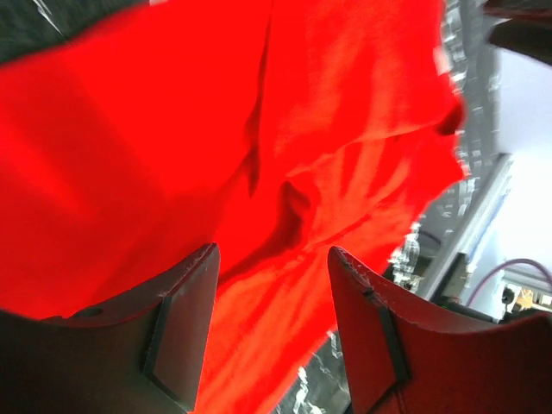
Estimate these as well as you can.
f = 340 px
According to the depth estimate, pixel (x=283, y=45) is 6.2 in from the camera.
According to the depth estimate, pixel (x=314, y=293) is 9.5 in from the camera.
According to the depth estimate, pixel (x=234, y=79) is 5.9 in from the camera.
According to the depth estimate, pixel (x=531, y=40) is 9.2 in from the camera.
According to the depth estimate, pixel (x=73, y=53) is 4.4 in from the camera.
